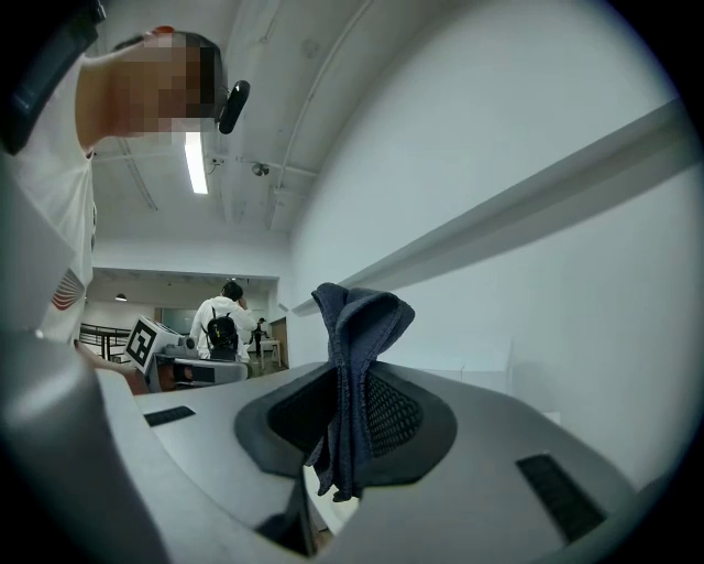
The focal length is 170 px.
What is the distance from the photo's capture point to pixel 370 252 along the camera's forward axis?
40.29 inches

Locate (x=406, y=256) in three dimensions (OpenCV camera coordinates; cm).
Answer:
(31.6, -12.4, 92.7)

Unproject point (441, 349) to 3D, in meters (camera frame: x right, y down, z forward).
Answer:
(0.454, 0.364, 0.742)

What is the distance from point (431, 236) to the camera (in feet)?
2.303

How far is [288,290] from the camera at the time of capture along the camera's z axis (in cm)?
308.4

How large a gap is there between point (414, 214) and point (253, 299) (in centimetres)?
672.1

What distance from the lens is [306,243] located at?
7.279 ft

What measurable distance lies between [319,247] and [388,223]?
41.70 inches

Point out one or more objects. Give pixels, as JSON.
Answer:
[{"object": "dark blue cloth", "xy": [355, 329]}]

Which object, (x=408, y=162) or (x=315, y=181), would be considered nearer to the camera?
(x=408, y=162)

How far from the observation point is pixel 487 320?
570mm

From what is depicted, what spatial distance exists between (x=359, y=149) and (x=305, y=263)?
153.2 cm

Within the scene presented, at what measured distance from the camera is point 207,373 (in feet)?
0.501

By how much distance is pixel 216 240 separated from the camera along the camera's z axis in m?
2.572

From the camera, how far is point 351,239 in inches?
48.22

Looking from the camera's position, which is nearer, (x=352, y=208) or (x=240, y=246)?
(x=352, y=208)

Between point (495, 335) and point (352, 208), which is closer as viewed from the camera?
point (495, 335)

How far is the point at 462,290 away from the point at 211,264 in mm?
3485
